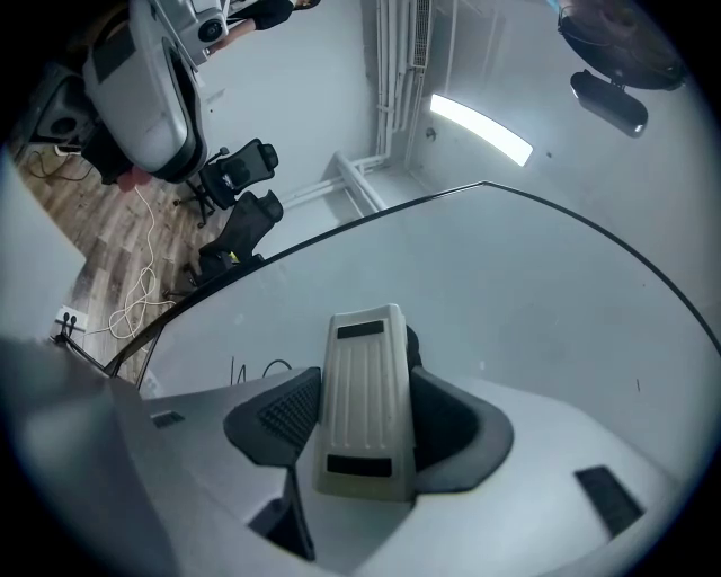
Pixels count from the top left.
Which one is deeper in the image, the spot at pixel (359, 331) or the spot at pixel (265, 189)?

spot at pixel (265, 189)

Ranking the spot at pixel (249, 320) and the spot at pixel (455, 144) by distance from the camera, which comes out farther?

spot at pixel (455, 144)

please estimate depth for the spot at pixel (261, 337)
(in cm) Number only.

16.7

